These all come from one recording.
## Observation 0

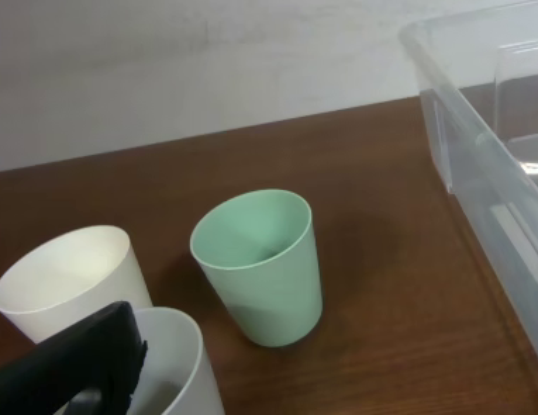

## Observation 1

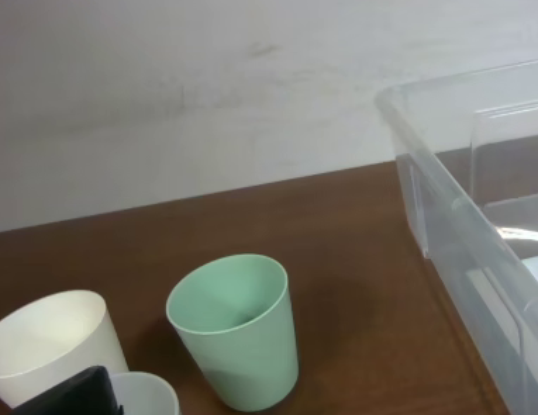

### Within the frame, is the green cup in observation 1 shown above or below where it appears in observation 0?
Below.

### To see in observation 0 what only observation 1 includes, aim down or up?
Up.

